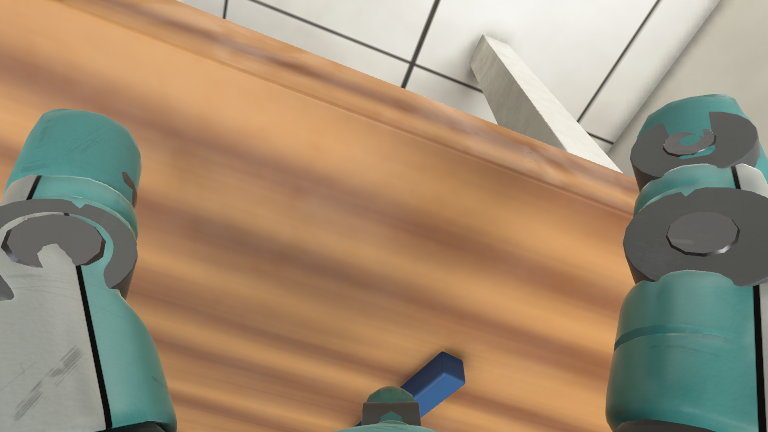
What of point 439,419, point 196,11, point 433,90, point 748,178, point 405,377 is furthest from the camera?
point 433,90

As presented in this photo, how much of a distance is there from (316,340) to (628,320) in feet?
0.642

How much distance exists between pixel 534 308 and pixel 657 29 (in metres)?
0.938

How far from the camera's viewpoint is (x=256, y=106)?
163 millimetres

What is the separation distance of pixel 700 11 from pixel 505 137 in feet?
3.140

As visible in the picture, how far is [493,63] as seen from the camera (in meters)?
0.750

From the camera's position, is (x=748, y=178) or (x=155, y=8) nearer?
(x=748, y=178)

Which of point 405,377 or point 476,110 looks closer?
point 405,377

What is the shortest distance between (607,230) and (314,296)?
144mm

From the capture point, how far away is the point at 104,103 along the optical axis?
165mm

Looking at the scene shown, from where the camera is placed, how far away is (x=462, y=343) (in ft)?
0.766

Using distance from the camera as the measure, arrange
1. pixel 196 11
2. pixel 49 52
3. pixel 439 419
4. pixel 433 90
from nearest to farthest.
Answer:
pixel 49 52, pixel 196 11, pixel 439 419, pixel 433 90

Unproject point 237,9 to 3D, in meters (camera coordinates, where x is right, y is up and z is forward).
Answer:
(-0.315, 0.444, 0.899)

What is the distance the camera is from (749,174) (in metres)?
0.073

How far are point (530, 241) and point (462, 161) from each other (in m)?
0.053

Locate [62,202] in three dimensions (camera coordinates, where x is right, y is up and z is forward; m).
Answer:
(-0.056, 0.002, 0.073)

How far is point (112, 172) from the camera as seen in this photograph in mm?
87

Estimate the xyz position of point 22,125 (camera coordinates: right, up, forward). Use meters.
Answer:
(-0.149, 0.037, 0.172)

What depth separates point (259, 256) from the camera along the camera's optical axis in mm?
206

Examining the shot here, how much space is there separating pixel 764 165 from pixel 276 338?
22.3 centimetres

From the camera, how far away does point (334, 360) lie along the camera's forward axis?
0.248 m

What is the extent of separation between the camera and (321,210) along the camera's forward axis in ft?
0.618

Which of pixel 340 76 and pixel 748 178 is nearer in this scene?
pixel 748 178
